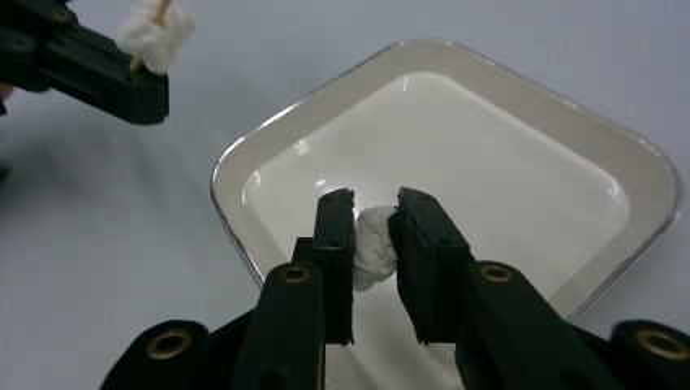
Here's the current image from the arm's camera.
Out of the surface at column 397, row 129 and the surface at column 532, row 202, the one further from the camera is the surface at column 397, row 129.
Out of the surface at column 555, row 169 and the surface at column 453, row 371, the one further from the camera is the surface at column 555, row 169.
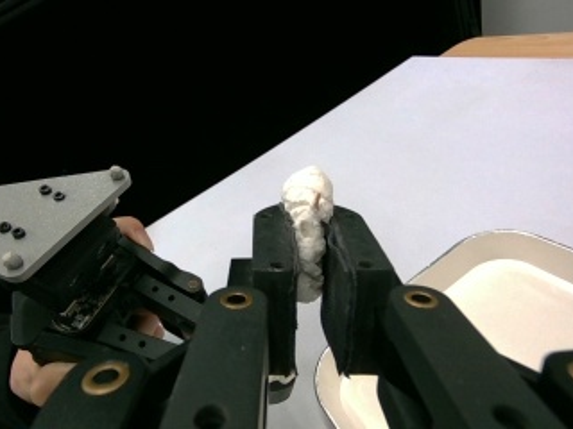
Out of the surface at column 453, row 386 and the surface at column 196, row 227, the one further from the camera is the surface at column 196, row 227.
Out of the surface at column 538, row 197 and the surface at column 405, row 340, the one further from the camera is the surface at column 538, row 197.
